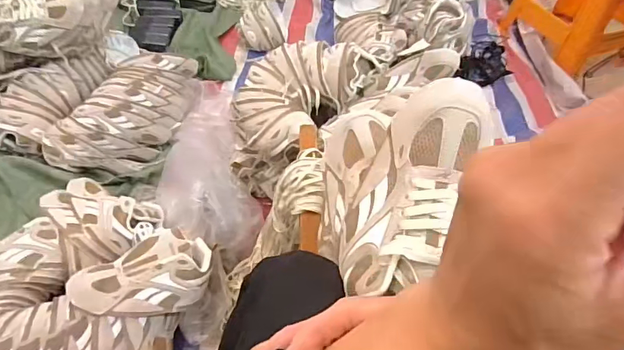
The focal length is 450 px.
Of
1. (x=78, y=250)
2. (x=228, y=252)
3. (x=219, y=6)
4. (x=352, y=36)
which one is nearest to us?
(x=78, y=250)

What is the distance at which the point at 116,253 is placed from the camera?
0.84 m

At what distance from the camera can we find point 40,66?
114.3cm

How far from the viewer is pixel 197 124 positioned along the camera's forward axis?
119.5cm

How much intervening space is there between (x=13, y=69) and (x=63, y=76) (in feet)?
0.38

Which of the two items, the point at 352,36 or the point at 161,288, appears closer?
the point at 161,288

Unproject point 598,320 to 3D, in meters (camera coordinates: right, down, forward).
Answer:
(0.084, 0.043, 0.132)

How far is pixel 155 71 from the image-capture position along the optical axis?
1178mm

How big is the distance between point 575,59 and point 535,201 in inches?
65.12

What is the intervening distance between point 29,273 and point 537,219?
0.90 m

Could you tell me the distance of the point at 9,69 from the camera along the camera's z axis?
3.577 ft

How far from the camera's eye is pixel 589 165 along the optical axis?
0.12 m

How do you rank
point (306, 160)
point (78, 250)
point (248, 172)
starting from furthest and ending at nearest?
point (248, 172) > point (78, 250) > point (306, 160)

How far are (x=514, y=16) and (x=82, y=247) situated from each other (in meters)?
1.63

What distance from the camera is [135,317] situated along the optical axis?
766mm

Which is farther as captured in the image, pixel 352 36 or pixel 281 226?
pixel 352 36

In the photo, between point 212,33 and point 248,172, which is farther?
point 212,33

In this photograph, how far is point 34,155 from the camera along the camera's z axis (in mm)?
1061

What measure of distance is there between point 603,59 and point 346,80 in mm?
1254

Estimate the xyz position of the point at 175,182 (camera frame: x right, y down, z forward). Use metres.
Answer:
(-0.315, 0.017, 1.024)

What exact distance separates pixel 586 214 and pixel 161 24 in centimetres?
159.8

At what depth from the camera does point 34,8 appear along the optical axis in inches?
39.02

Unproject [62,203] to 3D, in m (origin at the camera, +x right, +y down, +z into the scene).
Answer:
(-0.493, 0.057, 0.876)
